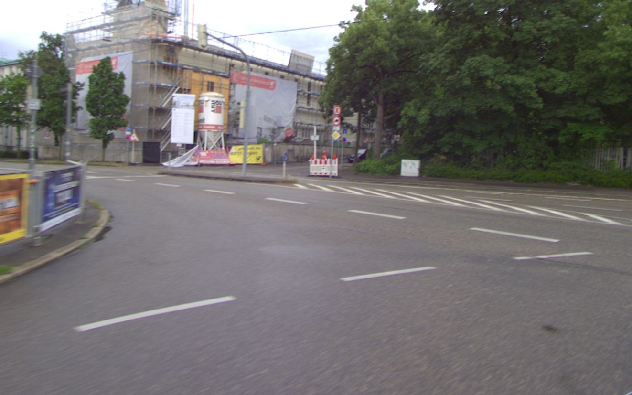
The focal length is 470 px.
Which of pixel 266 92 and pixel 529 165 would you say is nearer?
pixel 529 165

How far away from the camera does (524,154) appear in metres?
29.9

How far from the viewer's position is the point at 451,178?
2789cm

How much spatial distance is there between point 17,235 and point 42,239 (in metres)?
0.67

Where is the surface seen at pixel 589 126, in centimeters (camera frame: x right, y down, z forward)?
(1354, -348, 2558)

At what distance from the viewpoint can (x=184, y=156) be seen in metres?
39.6

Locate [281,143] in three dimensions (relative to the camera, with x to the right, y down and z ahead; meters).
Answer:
(-3.69, -5.44, 48.91)

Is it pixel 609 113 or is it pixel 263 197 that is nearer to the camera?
pixel 263 197

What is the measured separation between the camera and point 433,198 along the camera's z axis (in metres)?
14.8

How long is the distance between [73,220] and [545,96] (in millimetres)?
29862

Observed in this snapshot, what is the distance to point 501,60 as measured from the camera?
84.2 feet

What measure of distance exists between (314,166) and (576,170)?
14111mm

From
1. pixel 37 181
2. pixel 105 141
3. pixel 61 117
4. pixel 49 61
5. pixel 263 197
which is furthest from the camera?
pixel 49 61

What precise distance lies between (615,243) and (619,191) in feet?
52.3

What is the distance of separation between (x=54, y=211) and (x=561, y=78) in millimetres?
25057

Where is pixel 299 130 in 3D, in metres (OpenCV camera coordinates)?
(-2.32, -8.67, 63.37)

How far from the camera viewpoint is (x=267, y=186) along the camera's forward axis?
1741 centimetres

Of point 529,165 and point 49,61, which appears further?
point 49,61

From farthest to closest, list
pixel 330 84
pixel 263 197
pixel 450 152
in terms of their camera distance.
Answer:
pixel 330 84 > pixel 450 152 > pixel 263 197

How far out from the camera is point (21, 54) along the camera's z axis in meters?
52.3

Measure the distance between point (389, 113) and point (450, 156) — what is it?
7272 millimetres

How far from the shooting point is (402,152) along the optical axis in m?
33.6

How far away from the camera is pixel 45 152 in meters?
54.5
